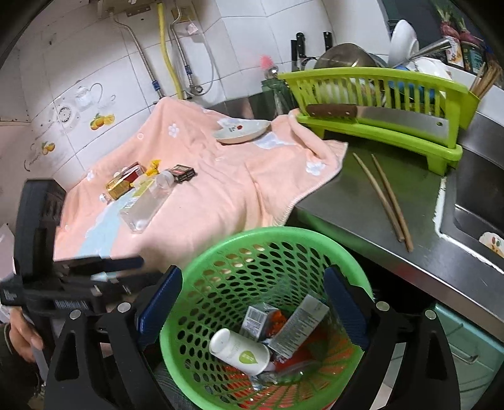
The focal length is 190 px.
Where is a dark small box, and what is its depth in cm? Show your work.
Pixel: (183, 173)
Edge pixels: (173, 177), (191, 167)
Size in the image = √((191 − 173)² + (177 − 167)²) = 21 px
Real size ≈ 4.7 cm
Distance = focal length × real size / size in the image = 190 × 4.7 / 21 = 42.5 cm
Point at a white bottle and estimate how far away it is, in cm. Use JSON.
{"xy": [239, 350], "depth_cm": 24.7}
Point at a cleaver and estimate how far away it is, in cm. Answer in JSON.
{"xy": [394, 118], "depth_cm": 23.1}
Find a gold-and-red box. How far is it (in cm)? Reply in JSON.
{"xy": [121, 183], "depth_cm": 50.2}
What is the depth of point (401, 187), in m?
0.235
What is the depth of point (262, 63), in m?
0.560
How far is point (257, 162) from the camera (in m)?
0.366
